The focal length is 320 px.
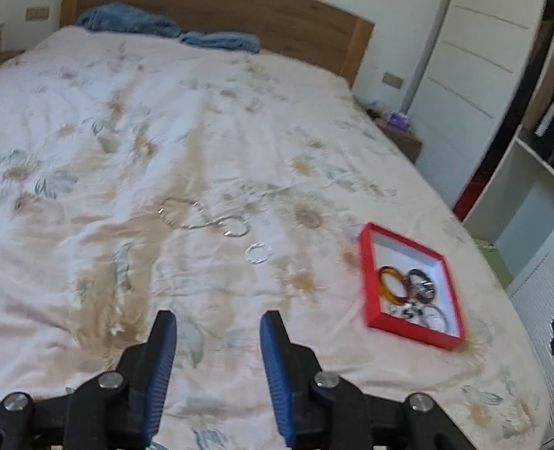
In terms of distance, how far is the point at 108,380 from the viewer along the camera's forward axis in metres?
0.068

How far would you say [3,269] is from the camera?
11.02 inches

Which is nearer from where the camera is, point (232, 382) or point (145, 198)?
point (232, 382)

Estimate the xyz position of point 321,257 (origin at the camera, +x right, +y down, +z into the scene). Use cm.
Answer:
(7.5, 5.3, 52.8)

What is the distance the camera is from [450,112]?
1.735 m

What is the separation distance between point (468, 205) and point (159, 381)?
6.524 ft

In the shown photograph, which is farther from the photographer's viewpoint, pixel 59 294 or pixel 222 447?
pixel 59 294

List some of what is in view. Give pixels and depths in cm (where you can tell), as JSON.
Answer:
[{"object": "small bracelet", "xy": [257, 253]}, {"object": "red box", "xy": [370, 276], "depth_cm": 49.2}, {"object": "thin chain", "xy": [179, 214]}]

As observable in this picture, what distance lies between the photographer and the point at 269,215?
556 millimetres

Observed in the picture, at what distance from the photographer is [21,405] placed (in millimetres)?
50

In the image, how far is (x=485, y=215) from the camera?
167.4 cm

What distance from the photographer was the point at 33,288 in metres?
0.282

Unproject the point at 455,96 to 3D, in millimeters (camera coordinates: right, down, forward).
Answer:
(1153, -790, 1679)

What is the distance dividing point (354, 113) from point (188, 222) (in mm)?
1190

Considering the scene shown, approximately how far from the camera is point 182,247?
1.457ft

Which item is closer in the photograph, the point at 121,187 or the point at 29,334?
the point at 29,334

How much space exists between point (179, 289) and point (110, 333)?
11.0cm

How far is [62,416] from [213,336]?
31.5 cm
